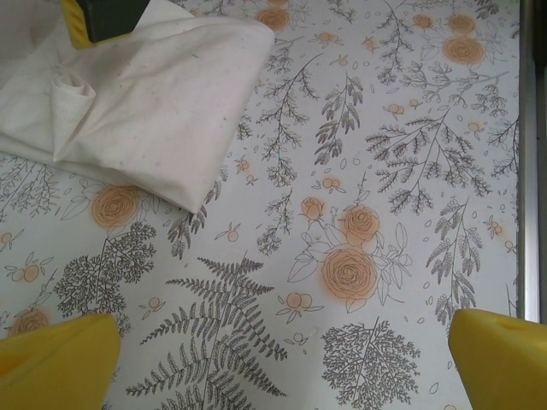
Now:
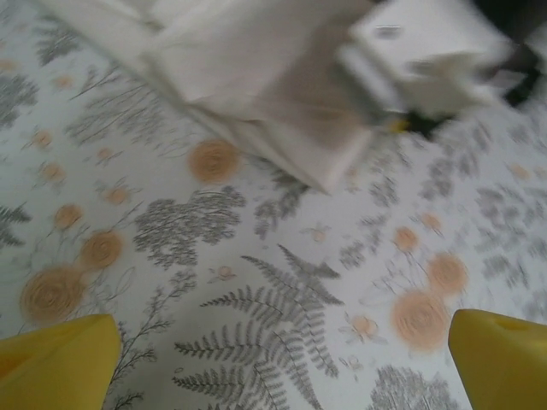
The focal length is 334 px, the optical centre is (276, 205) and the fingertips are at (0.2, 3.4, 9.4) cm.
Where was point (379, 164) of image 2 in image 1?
[269, 149]
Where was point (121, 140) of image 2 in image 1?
[20, 219]
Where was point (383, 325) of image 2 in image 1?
[315, 293]
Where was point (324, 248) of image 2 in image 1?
[241, 244]
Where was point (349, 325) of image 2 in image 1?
[284, 306]
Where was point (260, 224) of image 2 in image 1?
[175, 246]
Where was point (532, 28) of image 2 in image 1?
out of view
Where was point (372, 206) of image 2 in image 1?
[274, 189]
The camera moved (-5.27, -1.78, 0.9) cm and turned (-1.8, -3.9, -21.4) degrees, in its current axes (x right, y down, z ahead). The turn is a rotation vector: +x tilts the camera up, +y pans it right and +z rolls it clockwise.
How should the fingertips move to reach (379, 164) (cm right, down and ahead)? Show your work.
Same point in image 1: (269, 149)
Lens distortion: small
With the camera's turn undone = (269, 149) rotated by (1.8, 3.9, 21.4) degrees = (314, 144)
Shift in x = 314 - 379 = -65 px
Pixels from centre = 314 - 276 = 38 px
Depth = (focal length * move right - pixels from centre * move ahead) / shift = (334 * (-5.27) - 38 * 0.9) / (-65) = (-1760.18 - 34.2) / (-65) = -1794.38 / (-65) = 27.6 cm
Right of the camera = (x - centre x) * depth / focal length = (379 - 276) * 27.6 / 334 = 8.5 cm
Down from the camera = (y - centre y) * depth / focal length = (164 - 205) * 27.6 / 334 = -3.4 cm
Offset = (right, down, depth) - fingertips = (8.5, -3.4, 27.6) - (0.2, 3.4, 9.4) = (8.3, -6.8, 18.2) cm
Between the fingers? no
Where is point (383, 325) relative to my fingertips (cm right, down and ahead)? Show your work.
Same point in image 1: (315, 293)
Lens distortion: small
With the camera's turn undone = (315, 293) rotated by (1.8, 3.9, 21.4) degrees = (304, 295)
Shift in x = 304 - 383 = -79 px
Pixels from centre = 304 - 276 = 28 px
Depth = (focal length * move right - pixels from centre * move ahead) / shift = (334 * (-5.27) - 28 * 0.9) / (-79) = (-1760.18 - 25.2) / (-79) = -1785.38 / (-79) = 22.6 cm
Right of the camera = (x - centre x) * depth / focal length = (383 - 276) * 22.6 / 334 = 7.2 cm
Down from the camera = (y - centre y) * depth / focal length = (325 - 205) * 22.6 / 334 = 8.1 cm
Offset = (right, down, depth) - fingertips = (7.2, 8.1, 22.6) - (0.2, 3.4, 9.4) = (7.0, 4.7, 13.2) cm
Between the fingers? no
